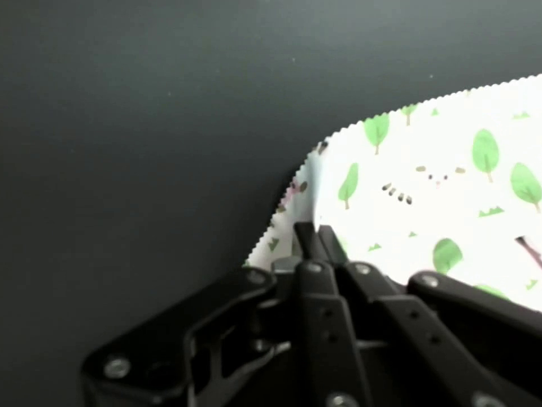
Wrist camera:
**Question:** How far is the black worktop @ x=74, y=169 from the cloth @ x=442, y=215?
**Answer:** 7 in

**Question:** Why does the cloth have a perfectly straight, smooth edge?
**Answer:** Its edge isn't smooth; it is cut in a small zigzag pattern.

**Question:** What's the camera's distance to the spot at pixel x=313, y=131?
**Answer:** 8 in

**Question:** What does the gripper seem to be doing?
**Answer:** It seems to be gripping or folding a piece of patterned cloth.

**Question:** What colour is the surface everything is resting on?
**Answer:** Black or very dark grey

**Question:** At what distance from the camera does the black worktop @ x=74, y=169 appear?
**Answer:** 8 in

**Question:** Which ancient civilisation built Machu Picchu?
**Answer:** The Inca

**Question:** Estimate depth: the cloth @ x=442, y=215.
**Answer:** 8 in

